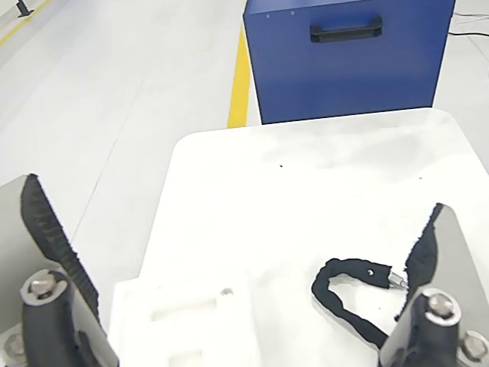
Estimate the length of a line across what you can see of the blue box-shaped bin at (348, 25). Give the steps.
Actual size: about 40.2 cm
Edges: (246, 35), (452, 13)
Size in pixels = sqrt((452 - 246)^2 + (35 - 13)^2) = 207 px
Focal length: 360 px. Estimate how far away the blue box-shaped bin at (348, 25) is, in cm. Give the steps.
Distance from the camera = focal length * actual size / size in pixels = 360 * 40.2 / 207 = 69.9 cm
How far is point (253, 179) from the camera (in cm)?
70.4
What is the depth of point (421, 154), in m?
0.67
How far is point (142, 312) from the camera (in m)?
0.51
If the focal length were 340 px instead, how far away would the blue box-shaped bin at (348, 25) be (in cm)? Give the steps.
Distance from the camera = focal length * actual size / size in pixels = 340 * 40.2 / 207 = 66.0 cm
